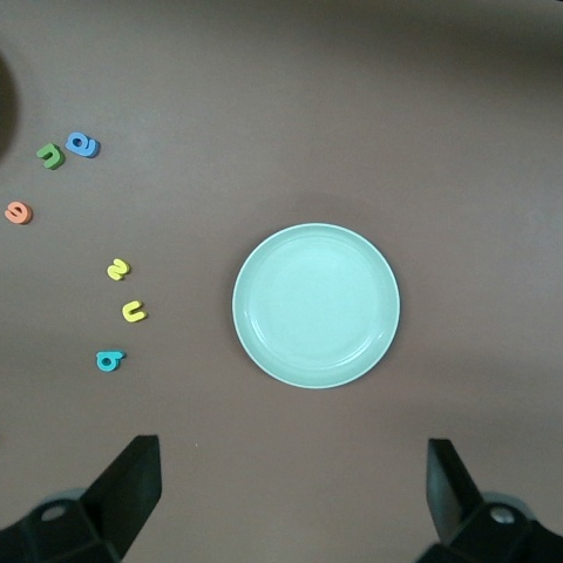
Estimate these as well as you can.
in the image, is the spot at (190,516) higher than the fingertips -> no
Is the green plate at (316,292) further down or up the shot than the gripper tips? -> up
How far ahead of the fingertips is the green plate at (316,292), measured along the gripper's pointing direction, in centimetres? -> 39.7 cm
